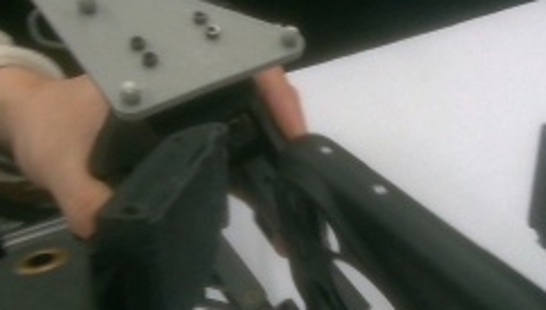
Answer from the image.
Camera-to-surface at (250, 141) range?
195 millimetres
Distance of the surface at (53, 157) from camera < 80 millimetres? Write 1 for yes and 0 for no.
0
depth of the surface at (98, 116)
191 millimetres
